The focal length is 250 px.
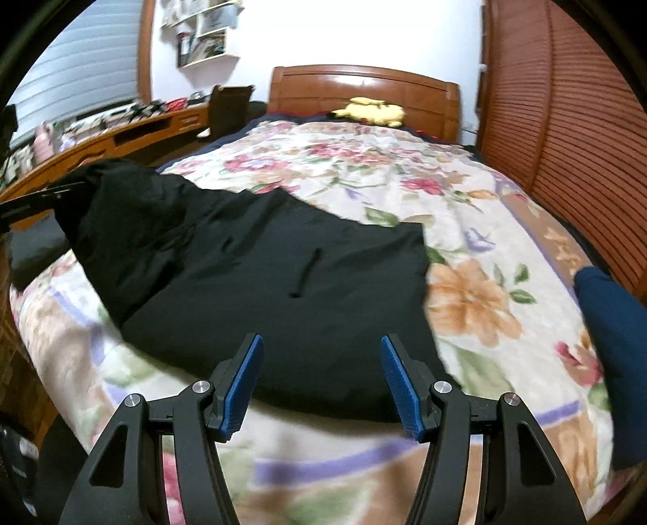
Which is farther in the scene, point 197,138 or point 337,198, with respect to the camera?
point 197,138

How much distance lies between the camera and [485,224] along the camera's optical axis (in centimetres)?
42.2

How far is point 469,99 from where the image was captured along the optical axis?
1.288m

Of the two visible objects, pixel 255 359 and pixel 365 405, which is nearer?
pixel 255 359

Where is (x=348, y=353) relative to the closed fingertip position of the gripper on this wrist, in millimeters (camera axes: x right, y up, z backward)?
(16, -18, -50)

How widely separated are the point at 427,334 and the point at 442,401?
5.54 inches

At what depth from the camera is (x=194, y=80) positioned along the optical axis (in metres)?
1.532

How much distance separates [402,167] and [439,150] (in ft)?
2.022

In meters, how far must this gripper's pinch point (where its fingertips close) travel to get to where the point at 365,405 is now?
0.062

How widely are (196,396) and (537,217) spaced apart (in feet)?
2.038

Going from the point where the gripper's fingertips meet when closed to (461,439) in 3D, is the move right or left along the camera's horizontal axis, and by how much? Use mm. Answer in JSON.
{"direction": "right", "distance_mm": 35}

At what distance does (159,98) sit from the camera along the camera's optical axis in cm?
138.7

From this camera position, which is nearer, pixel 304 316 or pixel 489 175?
pixel 304 316

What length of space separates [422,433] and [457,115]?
1.932 metres

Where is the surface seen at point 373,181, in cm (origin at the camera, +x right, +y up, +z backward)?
(12.3, 24.5, -61.6)

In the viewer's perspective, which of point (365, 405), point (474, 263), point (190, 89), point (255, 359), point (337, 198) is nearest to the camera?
point (255, 359)

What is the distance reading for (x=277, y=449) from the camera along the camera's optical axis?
0.145 meters

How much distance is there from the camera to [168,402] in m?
0.068

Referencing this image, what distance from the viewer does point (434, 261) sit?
0.331m

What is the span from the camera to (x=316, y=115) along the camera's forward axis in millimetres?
1507

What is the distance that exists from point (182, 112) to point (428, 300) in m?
1.822

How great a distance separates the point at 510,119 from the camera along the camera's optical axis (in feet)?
2.624

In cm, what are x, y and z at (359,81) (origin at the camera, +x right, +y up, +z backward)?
(23.2, 132.7, -136.6)

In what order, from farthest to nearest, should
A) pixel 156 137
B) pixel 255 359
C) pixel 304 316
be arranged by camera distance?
pixel 156 137, pixel 304 316, pixel 255 359

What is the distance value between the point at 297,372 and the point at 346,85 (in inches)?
72.69

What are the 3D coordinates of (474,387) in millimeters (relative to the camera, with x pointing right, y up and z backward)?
(126, -92, -178)

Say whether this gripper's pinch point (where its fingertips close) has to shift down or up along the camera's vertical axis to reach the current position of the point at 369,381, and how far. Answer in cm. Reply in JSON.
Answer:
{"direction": "down", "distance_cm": 3.4}
